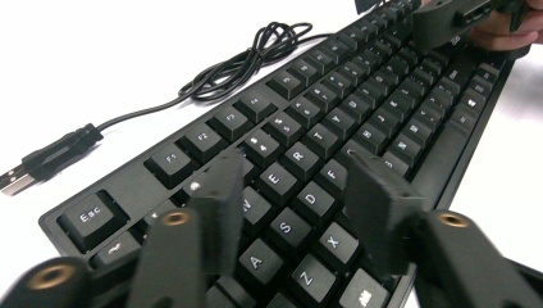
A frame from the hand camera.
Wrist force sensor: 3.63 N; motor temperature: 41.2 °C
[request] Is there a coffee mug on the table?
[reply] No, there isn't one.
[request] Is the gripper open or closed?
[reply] The gripper is open.
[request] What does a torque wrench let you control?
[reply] It lets you control how tightly a bolt or nut is turned.
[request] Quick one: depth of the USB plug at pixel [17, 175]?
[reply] 0.125 meters
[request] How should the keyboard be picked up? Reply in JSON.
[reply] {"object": "keyboard", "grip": "hold by the edge of the case", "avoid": "pressing keys or pulling on the cable"}
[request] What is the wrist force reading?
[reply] 3.63 N
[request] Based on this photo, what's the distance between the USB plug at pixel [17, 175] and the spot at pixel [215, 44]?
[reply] 0.154 meters
